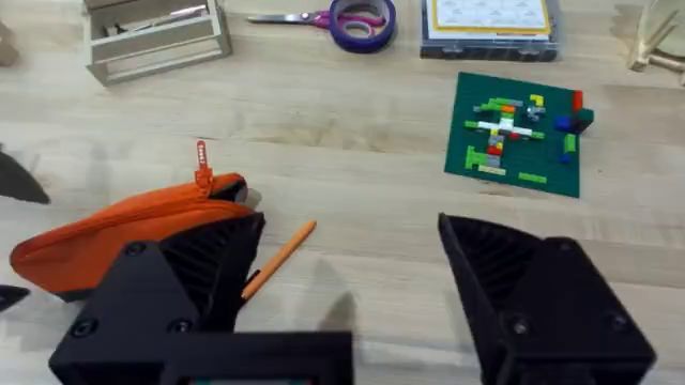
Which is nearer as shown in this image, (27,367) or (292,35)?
(27,367)

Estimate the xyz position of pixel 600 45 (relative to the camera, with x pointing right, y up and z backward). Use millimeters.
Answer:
(366, 204, -563)

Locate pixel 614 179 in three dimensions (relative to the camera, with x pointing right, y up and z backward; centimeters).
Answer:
(32.5, 0.9, -47.5)

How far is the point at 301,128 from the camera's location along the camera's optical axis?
1.698ft

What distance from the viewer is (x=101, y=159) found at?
1.662ft

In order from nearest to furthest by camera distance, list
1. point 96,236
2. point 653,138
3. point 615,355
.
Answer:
point 615,355 → point 96,236 → point 653,138

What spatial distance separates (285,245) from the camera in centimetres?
44.3

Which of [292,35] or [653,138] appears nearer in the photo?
[653,138]

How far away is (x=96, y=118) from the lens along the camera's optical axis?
0.535 metres

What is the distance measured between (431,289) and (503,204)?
5.34 inches

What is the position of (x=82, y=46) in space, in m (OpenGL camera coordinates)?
(-0.401, 0.214, -0.593)

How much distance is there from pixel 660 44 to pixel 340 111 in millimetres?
448

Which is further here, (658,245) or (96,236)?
(658,245)

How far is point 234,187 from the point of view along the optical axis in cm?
43.1

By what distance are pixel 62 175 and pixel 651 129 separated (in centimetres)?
75.6

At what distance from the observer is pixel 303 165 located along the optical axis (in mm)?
495

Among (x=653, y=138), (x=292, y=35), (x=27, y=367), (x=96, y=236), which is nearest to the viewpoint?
(x=96, y=236)

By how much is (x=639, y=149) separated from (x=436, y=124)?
0.254 meters

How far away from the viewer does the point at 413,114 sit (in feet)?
1.714

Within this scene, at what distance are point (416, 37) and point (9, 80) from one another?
59.7cm

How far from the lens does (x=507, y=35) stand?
0.529 metres

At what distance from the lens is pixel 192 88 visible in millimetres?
552

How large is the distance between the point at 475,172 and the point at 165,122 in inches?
16.22
